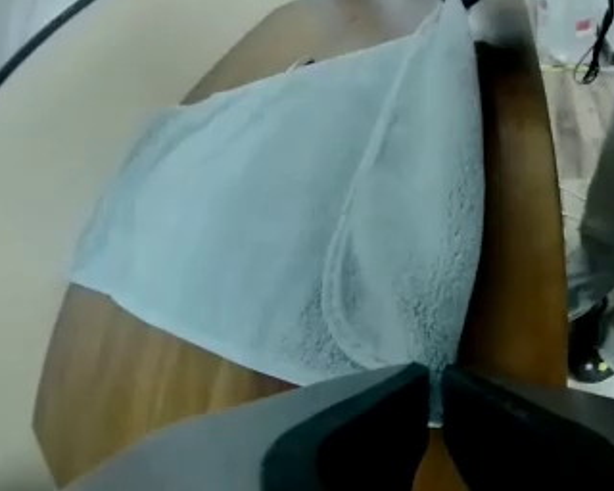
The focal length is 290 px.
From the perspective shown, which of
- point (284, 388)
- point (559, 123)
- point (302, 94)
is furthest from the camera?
point (559, 123)

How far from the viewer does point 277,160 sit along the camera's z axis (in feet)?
0.819

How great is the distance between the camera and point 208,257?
0.785 ft

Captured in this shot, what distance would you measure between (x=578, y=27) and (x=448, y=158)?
1.597 metres

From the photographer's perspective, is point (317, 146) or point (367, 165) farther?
point (317, 146)

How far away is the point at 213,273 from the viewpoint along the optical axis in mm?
227

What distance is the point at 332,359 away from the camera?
14.9 centimetres

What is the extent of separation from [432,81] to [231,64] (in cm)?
49.4

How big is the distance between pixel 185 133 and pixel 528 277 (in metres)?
0.448

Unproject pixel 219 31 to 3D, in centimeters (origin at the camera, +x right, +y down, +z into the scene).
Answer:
(-23.2, -46.3, 59.1)

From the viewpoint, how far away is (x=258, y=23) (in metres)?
0.654

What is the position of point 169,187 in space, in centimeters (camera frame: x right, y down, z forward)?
(-16.1, -6.4, 34.6)

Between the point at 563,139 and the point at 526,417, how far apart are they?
4.069 feet

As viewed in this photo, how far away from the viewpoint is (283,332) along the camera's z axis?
169mm

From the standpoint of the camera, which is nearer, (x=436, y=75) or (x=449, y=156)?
(x=449, y=156)

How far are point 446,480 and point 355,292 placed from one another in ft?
0.312

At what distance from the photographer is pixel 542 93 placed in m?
0.140

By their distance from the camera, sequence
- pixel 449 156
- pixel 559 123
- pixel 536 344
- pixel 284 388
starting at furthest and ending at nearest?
pixel 559 123 → pixel 284 388 → pixel 449 156 → pixel 536 344

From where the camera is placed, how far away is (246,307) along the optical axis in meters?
0.193

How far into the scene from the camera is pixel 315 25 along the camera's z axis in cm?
43.0

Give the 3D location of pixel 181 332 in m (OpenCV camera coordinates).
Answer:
(-0.095, 0.063, 0.222)

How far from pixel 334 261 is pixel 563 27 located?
5.403 feet

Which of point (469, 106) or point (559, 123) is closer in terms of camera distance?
point (469, 106)
